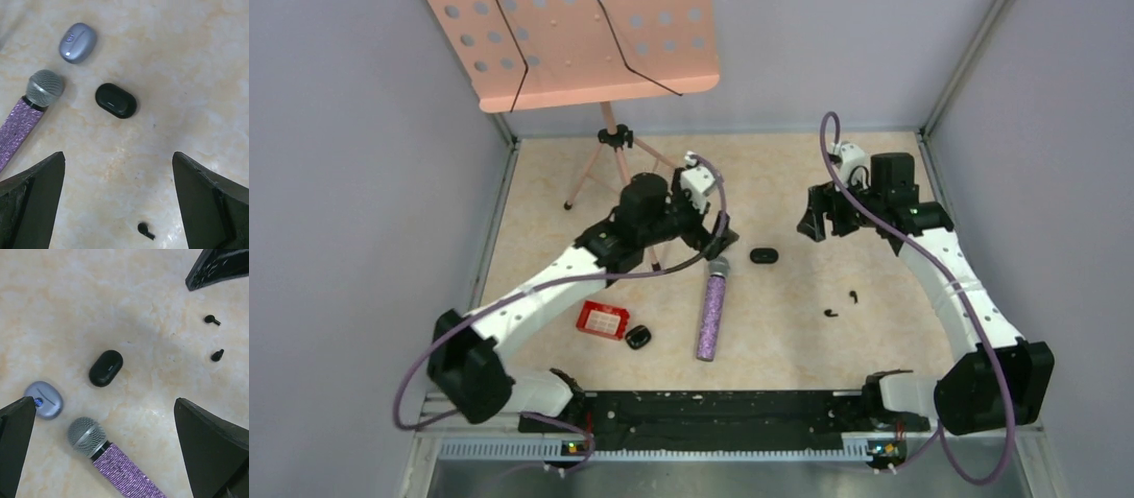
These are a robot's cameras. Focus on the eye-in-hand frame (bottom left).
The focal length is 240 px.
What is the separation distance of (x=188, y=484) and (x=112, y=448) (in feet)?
0.426

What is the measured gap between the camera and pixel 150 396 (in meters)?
0.399

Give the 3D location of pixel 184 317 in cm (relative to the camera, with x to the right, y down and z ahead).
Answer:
(10.9, -10.5, 46.0)

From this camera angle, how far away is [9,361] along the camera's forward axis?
15.15 inches

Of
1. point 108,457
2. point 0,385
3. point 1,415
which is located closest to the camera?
point 1,415

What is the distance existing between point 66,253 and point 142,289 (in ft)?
0.559

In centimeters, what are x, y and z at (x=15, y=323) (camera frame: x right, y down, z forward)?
(-19.2, -8.7, 40.9)

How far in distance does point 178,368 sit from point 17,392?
267 millimetres

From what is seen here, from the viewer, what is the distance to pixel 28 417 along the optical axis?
0.436ft

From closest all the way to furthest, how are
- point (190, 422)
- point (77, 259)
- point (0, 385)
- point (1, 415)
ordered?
point (1, 415)
point (190, 422)
point (0, 385)
point (77, 259)

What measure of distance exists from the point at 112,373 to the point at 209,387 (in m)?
0.166

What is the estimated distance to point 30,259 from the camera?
0.460m

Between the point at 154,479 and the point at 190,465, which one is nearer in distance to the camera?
the point at 190,465

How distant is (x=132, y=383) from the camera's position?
402mm

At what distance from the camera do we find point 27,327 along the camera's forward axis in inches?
16.11

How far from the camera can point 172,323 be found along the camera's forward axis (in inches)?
17.79

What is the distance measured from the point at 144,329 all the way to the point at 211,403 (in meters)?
0.169

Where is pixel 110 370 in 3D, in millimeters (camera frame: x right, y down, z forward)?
(-23, -5, 379)

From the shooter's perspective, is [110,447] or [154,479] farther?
[154,479]

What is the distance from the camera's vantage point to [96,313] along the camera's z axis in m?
0.438

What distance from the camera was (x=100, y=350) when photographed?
1.358 ft

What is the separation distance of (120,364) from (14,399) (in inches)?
6.94

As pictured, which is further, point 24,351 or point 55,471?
point 24,351
